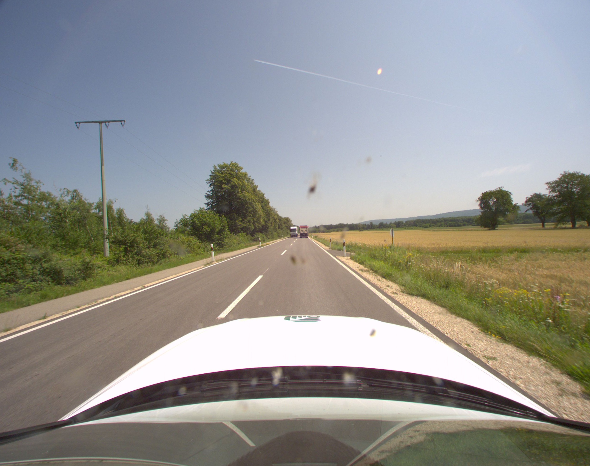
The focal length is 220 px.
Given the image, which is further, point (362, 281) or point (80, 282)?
point (80, 282)

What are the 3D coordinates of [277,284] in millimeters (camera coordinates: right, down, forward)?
(-662, 1569, 6708)

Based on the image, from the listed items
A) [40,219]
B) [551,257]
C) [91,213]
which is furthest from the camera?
[91,213]

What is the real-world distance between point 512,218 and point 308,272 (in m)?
96.2

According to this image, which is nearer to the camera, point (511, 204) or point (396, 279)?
point (396, 279)

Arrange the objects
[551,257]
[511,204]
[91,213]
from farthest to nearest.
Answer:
[511,204] > [91,213] > [551,257]

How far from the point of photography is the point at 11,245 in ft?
25.3

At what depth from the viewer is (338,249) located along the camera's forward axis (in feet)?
65.6

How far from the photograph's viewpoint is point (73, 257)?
32.0ft

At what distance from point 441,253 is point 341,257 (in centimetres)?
804

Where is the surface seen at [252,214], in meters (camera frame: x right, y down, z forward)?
(-10.14, -3.63, 48.29)

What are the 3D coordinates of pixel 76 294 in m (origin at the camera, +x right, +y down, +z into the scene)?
(-7.91, 2.20, 7.83)

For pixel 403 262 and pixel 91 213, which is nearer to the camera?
pixel 403 262

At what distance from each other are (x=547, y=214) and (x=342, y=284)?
85.2 meters

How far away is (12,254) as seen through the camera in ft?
24.8

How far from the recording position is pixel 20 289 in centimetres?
734

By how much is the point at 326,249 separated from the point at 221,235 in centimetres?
1281

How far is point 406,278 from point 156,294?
7036 mm

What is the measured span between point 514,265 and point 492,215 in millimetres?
87390

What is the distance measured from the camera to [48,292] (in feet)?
27.6

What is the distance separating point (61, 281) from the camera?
28.3ft

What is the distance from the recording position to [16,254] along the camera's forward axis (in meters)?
7.20

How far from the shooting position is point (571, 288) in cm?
604
